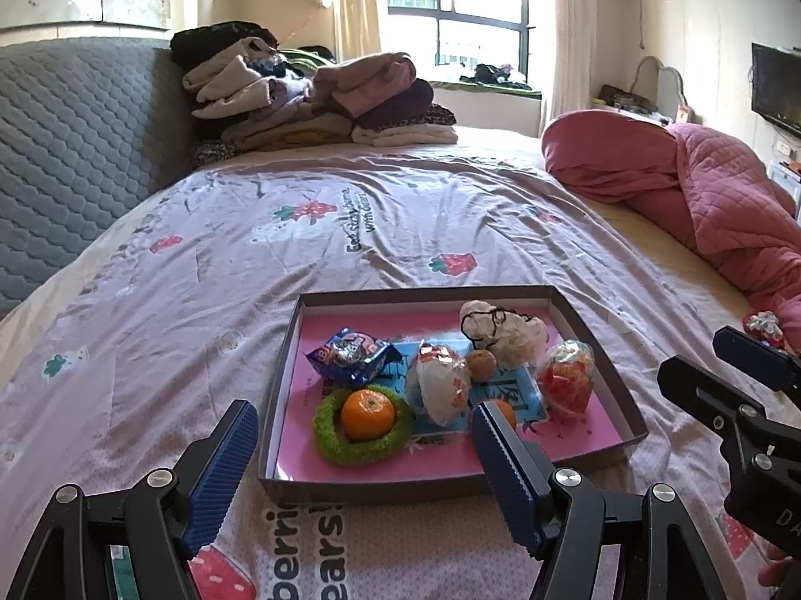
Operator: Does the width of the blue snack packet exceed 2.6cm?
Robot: yep
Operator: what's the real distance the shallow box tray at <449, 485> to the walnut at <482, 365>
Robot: 11.8cm
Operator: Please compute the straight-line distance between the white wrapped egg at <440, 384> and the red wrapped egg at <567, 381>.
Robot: 10.7cm
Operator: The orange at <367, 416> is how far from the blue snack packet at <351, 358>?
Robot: 6.2cm
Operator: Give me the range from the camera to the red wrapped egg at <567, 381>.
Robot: 24.9cm
